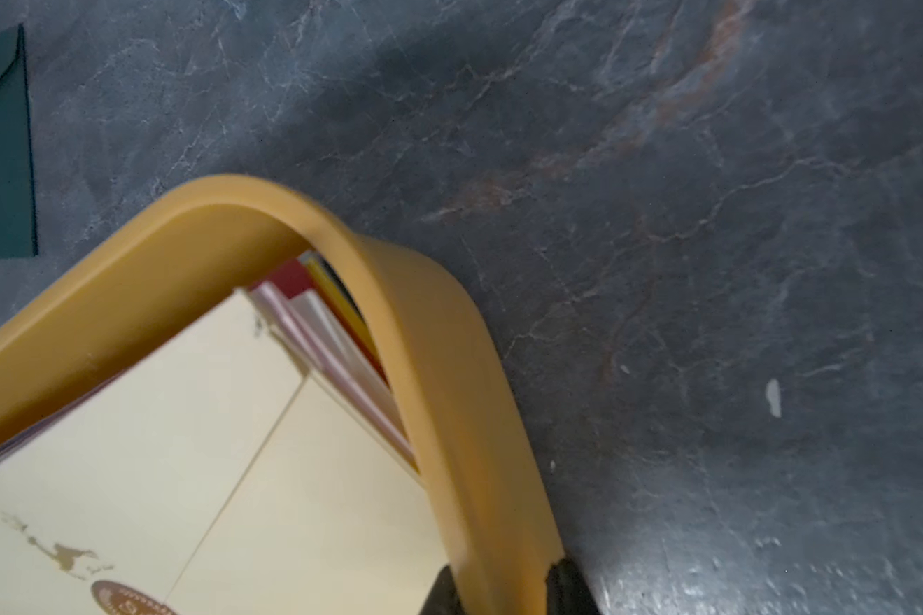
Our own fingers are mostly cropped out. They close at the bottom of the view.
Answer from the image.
end effector tip to the cream envelope at (x=202, y=543) distance (inches): 3.8
